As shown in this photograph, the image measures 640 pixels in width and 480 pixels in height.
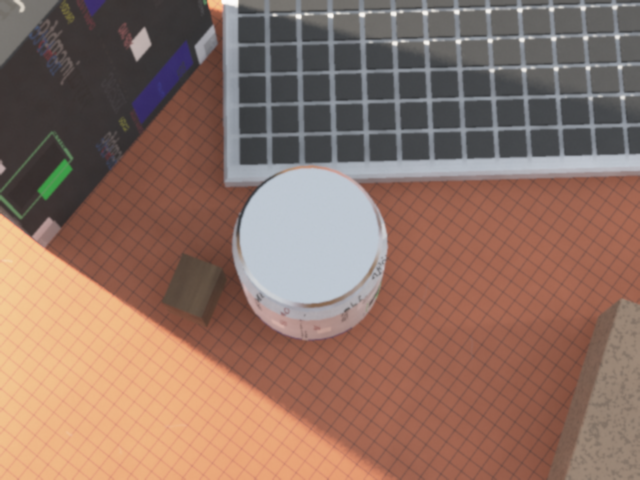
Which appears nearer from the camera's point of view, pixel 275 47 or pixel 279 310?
pixel 279 310

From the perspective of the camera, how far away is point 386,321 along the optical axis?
0.72 metres

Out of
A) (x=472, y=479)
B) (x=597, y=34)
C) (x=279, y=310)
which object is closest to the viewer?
(x=279, y=310)

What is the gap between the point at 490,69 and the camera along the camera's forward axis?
2.420 feet

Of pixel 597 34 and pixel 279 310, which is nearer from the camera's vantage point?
pixel 279 310

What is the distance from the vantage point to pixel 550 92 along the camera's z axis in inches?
28.77

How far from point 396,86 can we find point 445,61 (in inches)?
1.29

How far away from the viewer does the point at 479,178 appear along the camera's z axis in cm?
73.2

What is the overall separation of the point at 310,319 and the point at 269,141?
134mm

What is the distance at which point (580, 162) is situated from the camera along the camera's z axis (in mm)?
724

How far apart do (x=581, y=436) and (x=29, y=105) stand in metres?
0.33

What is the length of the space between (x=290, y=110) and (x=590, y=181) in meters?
0.18

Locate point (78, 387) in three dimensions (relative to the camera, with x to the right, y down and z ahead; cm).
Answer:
(-13.9, 8.5, 71.0)

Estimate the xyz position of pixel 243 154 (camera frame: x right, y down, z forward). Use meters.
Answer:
(-0.045, -0.050, 0.723)

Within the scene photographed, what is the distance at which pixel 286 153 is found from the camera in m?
0.72

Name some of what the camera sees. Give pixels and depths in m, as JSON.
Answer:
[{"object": "block", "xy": [194, 290], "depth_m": 0.688}]

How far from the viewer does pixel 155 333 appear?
71.7 cm

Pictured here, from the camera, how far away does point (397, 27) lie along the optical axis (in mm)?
741
